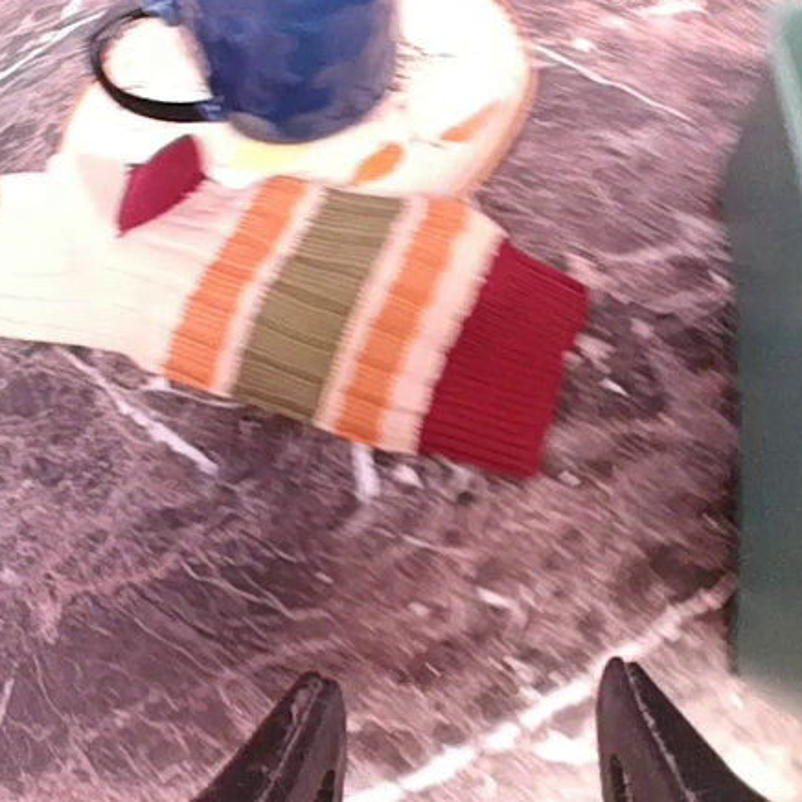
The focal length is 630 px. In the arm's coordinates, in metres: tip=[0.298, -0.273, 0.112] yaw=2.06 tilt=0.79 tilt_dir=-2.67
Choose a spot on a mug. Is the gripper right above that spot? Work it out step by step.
Mug: pixel (280, 11)
Where the gripper would land: (463, 647)
Offset right in the picture ~ -0.053 m
Offset up in the picture ~ 0.175 m
Picture right, in the arm's axes = (cos(yaw), sin(yaw)) = (cos(2.06), sin(2.06)) = (-0.470, 0.883)
Picture up, in the arm's axes = (-sin(yaw), cos(yaw)) = (-0.883, -0.470)
Move = offset right * picture right + offset up * picture up = -0.053 * (-0.470, 0.883) + 0.175 * (-0.883, -0.470) = (-0.130, -0.129) m
Target = tip + move = (0.298, -0.273) + (-0.130, -0.129) = (0.168, -0.402) m
Distance to move = sqrt((-0.130)**2 + (-0.129)**2) = 0.183 m
Lined up (within 0.02 m)? 0.183 >= 0.02, so no
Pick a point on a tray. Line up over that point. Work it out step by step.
Tray: pixel (786, 379)
Where the gripper would land: (463, 647)
Offset right in the picture ~ 0.092 m
Offset up in the picture ~ 0.068 m
Picture right, in the arm's axes = (cos(yaw), sin(yaw)) = (cos(2.06), sin(2.06)) = (-0.470, 0.883)
Picture up, in the arm's axes = (-sin(yaw), cos(yaw)) = (-0.883, -0.470)
Move = offset right * picture right + offset up * picture up = 0.092 * (-0.470, 0.883) + 0.068 * (-0.883, -0.470) = (-0.103, 0.049) m
Target = tip + move = (0.298, -0.273) + (-0.103, 0.049) = (0.195, -0.224) m
Distance to move = sqrt((-0.103)**2 + 0.049**2) = 0.114 m
Lined up before the move (within 0.02 m)? 0.114 >= 0.02, so no
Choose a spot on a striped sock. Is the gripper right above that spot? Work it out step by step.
Striped sock: pixel (280, 315)
Where the gripper would land: (463, 647)
Offset right in the picture ~ -0.056 m
Offset up in the picture ~ 0.100 m
Picture right, in the arm's axes = (cos(yaw), sin(yaw)) = (cos(2.06), sin(2.06)) = (-0.470, 0.883)
Picture up, in the arm's axes = (-sin(yaw), cos(yaw)) = (-0.883, -0.470)
Move = offset right * picture right + offset up * picture up = -0.056 * (-0.470, 0.883) + 0.100 * (-0.883, -0.470) = (-0.062, -0.096) m
Target = tip + move = (0.298, -0.273) + (-0.062, -0.096) = (0.236, -0.369) m
Distance to move = sqrt((-0.062)**2 + (-0.096)**2) = 0.114 m
Lined up (within 0.02 m)? 0.114 >= 0.02, so no
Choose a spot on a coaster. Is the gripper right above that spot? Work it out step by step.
Coaster: pixel (455, 67)
Where the gripper would land: (463, 647)
Offset right in the picture ~ 0.001 m
Offset up in the picture ~ 0.223 m
Picture right, in the arm's axes = (cos(yaw), sin(yaw)) = (cos(2.06), sin(2.06)) = (-0.470, 0.883)
Picture up, in the arm's axes = (-sin(yaw), cos(yaw)) = (-0.883, -0.470)
Move = offset right * picture right + offset up * picture up = 0.001 * (-0.470, 0.883) + 0.223 * (-0.883, -0.470) = (-0.197, -0.104) m
Target = tip + move = (0.298, -0.273) + (-0.197, -0.104) = (0.101, -0.377) m
Distance to move = sqrt((-0.197)**2 + (-0.104)**2) = 0.223 m
Lined up (within 0.02 m)? 0.223 >= 0.02, so no
